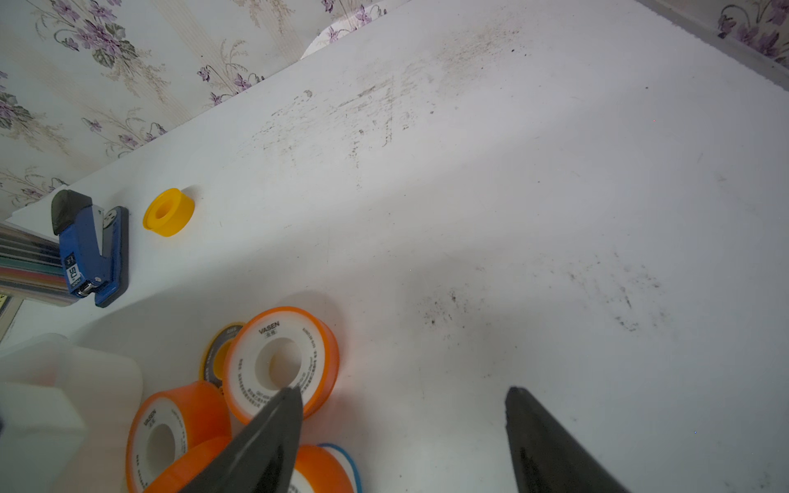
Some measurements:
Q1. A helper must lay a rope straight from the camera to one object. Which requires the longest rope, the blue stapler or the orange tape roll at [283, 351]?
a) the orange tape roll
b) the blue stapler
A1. b)

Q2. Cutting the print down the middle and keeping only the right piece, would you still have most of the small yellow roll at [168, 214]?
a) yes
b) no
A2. b)

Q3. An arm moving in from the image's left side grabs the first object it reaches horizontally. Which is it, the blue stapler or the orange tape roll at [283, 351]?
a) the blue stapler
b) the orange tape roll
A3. a)

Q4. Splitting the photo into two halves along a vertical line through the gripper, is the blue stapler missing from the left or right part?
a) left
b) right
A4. b)

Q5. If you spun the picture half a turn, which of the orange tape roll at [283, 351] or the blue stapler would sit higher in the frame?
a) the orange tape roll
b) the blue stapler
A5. a)

